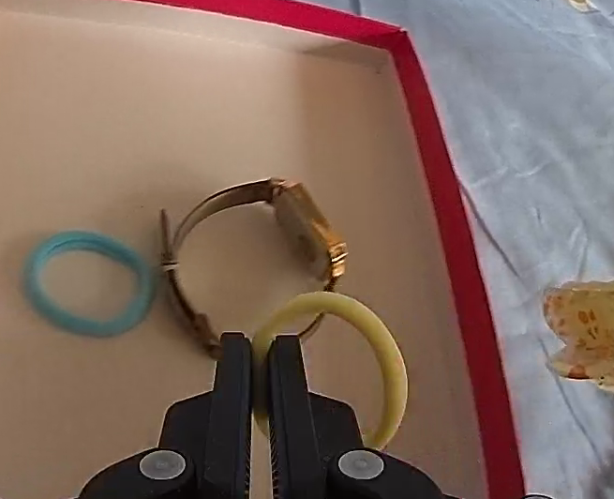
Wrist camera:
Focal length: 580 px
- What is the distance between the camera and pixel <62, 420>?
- 155 millimeters
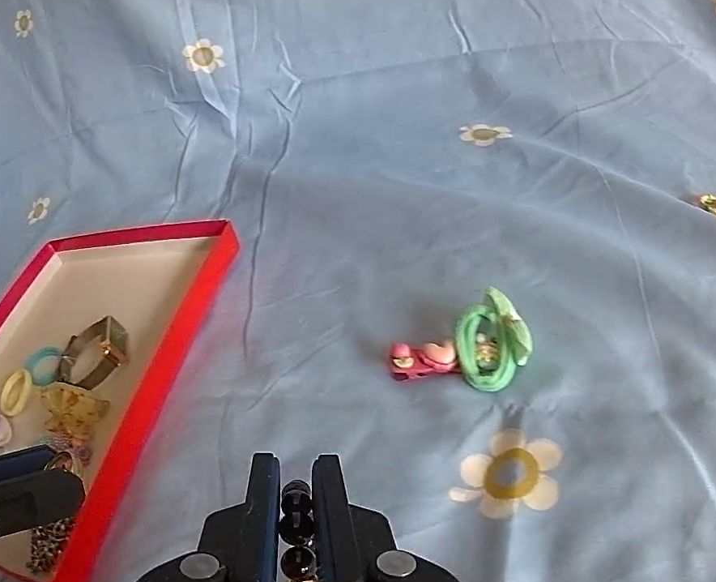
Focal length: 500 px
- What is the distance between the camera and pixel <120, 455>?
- 238 millimeters
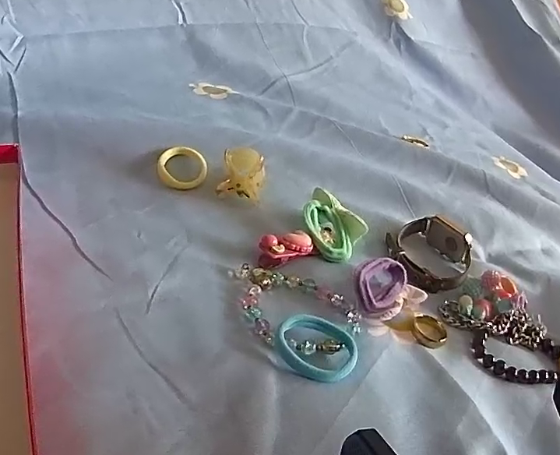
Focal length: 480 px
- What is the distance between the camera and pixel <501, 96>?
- 661 millimeters
